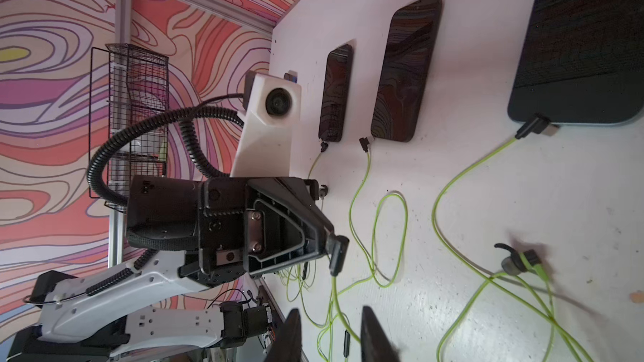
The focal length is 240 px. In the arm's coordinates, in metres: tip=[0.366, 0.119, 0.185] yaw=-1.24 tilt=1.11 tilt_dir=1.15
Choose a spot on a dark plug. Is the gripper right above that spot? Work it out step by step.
Dark plug: at (338, 253)
Where the gripper would land: (333, 320)
Error right in the picture ≈ -0.019 m, after correcting for the viewing angle (in raw pixels, the point is right of the landing spot)
Error up in the picture ≈ 0.022 m
Picture right, in the arm's axes = (cos(yaw), sin(yaw)) = (cos(-1.24), sin(-1.24)) = (0.325, -0.946)
Picture up, in the arm's axes = (-sin(yaw), cos(yaw)) = (0.946, 0.325)
Move = error right × picture right + error up × picture up = -0.019 × (0.325, -0.946) + 0.022 × (0.946, 0.325) = (0.015, 0.025) m
Goal = tip + move = (0.366, 0.119) + (0.015, 0.025) = (0.381, 0.144) m
Distance to move = √(0.015² + 0.025²) = 0.029 m
Lined up (within 0.02 m)? 0.029 ≥ 0.02, so no
